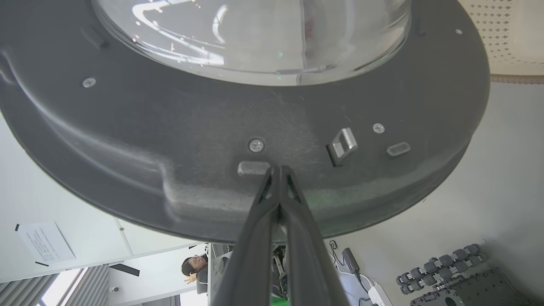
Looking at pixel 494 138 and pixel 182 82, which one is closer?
pixel 182 82

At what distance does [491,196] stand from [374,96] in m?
0.443

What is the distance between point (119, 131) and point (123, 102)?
0.076ft

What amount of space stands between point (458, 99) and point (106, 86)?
0.900 feet

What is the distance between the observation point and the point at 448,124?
0.530ft

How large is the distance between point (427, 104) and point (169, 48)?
0.211 metres

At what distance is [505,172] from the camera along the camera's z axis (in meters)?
0.376

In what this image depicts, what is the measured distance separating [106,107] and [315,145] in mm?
141

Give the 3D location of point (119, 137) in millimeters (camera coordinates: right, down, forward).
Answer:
(-95, -18, 128)

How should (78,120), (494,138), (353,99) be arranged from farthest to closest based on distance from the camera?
(494,138) > (353,99) > (78,120)

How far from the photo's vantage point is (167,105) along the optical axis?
144 millimetres

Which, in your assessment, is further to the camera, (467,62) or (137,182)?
(467,62)

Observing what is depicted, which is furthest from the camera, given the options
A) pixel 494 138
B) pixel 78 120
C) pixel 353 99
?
pixel 494 138

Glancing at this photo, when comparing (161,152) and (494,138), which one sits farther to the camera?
(494,138)

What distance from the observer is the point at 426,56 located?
187 millimetres

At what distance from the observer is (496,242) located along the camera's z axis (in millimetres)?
385

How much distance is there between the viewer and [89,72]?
0.464ft

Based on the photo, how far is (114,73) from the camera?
5.73 inches

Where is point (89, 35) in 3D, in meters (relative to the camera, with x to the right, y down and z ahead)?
(-0.137, -0.098, 0.150)

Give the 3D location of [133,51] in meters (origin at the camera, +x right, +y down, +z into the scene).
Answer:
(-0.105, -0.087, 0.155)

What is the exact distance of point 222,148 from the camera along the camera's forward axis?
135 mm

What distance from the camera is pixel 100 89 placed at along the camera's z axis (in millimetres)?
138

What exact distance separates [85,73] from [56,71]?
19 millimetres
